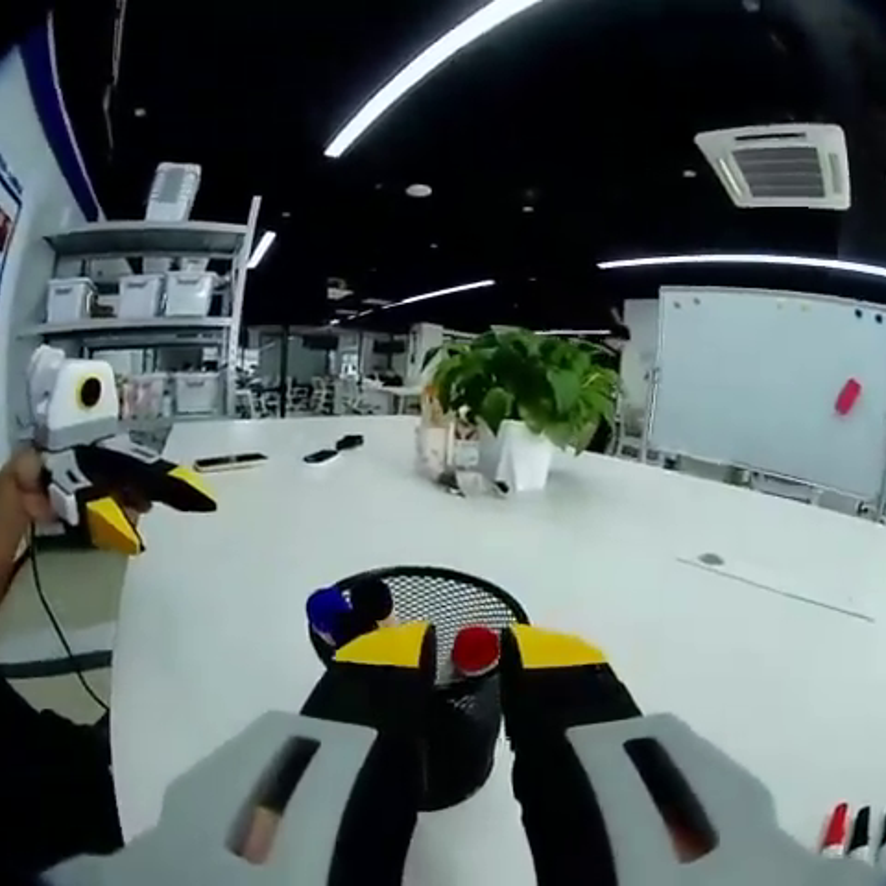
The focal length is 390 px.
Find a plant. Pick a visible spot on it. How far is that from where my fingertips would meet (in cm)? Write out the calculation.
Where the fingertips would meet: pixel (485, 610), depth ≈ 12.8 cm
Plant: pixel (545, 383), depth ≈ 62.0 cm
Forward = object depth − fingertip depth = 62.0 − 12.8 = 49.2 cm
Right of the fingertips ≈ 14.0 cm
Down from the fingertips ≈ -16.7 cm
Total distance = √(forward² + right² + down²) = √(49.2² + 14.0² + (-16.7)²) = 53.8 cm
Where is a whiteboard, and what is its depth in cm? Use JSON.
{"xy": [754, 364], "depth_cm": 95.9}
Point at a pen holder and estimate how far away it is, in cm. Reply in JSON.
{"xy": [447, 598], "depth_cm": 18.2}
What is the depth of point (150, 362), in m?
4.037
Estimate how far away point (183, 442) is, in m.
0.954
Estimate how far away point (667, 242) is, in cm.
306.3
